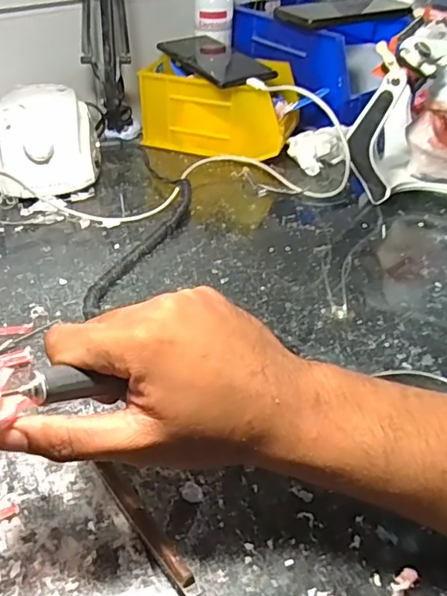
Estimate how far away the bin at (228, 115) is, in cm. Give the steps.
Endpoints: (140, 109), (299, 114)
Physical span ≈ 18.9 cm
Span in pixels = sqrt((299 - 140)^2 + (114 - 109)^2) = 159 px
Focal length ≈ 540 px
Distance = focal length * physical span / span in pixels = 540 * 18.9 / 159 = 64.2 cm
